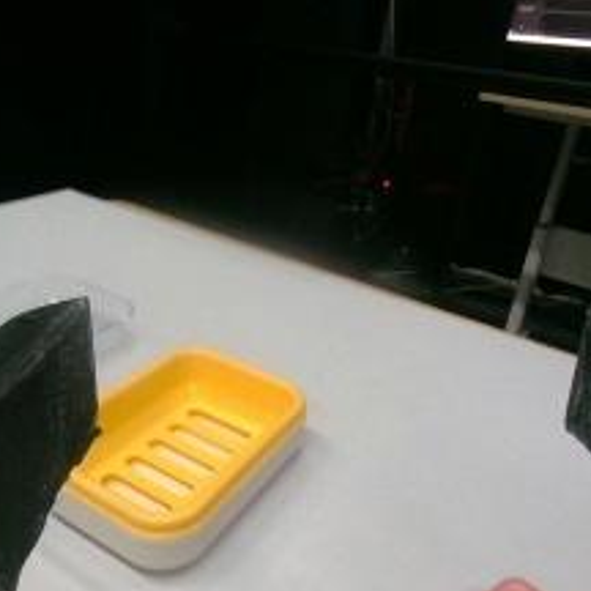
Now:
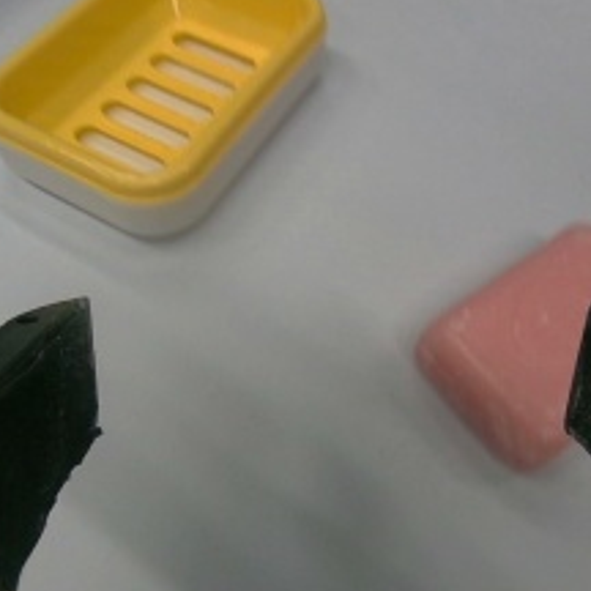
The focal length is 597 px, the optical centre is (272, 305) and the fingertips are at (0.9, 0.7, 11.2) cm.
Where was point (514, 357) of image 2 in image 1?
out of view
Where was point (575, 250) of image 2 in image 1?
out of view
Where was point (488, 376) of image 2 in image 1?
out of view
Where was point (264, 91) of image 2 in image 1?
[257, 457]
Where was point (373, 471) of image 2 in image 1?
out of view
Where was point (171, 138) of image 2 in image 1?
[179, 489]
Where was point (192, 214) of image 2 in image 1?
[192, 553]
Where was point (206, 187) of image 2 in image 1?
[206, 530]
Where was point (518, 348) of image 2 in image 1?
out of view
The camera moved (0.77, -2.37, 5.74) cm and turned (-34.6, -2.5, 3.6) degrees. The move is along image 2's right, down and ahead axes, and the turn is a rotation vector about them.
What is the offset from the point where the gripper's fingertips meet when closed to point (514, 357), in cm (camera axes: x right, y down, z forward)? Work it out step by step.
Same point in image 1: out of view, so can't triangulate
Depth: about 17.5 cm
Right of the camera = (x - centre x) * depth / focal length = (514 - 272) * 17.5 / 597 = 7.1 cm
Down from the camera = (y - centre y) * depth / focal length = (357 - 305) * 17.5 / 597 = 1.5 cm
Offset = (right, down, depth) - fingertips = (7.1, 1.5, 17.5) - (0.9, 0.7, 11.2) = (6.2, 0.8, 6.3) cm
Between the fingers? no
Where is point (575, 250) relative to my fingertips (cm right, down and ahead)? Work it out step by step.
Same point in image 1: out of view, so can't triangulate
Depth: about 19.5 cm
Right of the camera = (x - centre x) * depth / focal length = (575 - 272) * 19.5 / 597 = 9.9 cm
Down from the camera = (y - centre y) * depth / focal length = (250 - 305) * 19.5 / 597 = -1.8 cm
Offset = (right, down, depth) - fingertips = (9.9, -1.8, 19.5) - (0.9, 0.7, 11.2) = (9.0, -2.5, 8.3) cm
Between the fingers? no
